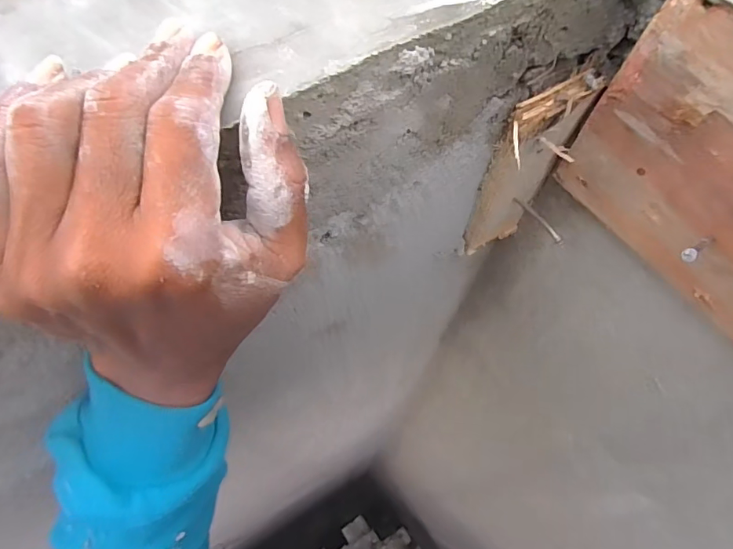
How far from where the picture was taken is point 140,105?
144 millimetres

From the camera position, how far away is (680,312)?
0.32 metres

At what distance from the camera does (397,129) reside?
0.733ft

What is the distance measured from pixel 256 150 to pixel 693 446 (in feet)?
1.44

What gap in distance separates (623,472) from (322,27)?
0.56 metres

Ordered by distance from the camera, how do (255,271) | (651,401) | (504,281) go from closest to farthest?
(255,271) < (651,401) < (504,281)

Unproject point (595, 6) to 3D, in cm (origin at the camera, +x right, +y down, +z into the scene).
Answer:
(11.1, -13.0, 23.1)

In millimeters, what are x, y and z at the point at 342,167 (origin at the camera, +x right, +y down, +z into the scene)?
(-11, -50, 224)

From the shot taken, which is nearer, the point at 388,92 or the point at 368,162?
the point at 388,92

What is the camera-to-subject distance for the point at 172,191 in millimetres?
140

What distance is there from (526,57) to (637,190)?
0.12 metres

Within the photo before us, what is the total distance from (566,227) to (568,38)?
16.8 cm

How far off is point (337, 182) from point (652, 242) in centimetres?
21.1

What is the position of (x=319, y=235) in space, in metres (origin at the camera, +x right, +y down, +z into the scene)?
(-0.026, -0.022, 0.266)

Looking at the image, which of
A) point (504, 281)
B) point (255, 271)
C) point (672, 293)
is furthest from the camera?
point (504, 281)

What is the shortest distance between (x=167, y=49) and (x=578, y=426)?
572 mm

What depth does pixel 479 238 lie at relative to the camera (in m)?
0.40

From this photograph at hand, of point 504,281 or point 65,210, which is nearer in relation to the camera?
point 65,210

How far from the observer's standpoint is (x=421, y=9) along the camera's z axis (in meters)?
0.20

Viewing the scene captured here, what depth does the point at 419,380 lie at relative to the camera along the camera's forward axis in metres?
0.93

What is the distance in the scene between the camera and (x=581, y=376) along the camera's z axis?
0.49m

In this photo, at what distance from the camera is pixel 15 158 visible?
0.13 meters

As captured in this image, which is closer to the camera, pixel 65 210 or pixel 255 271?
pixel 65 210
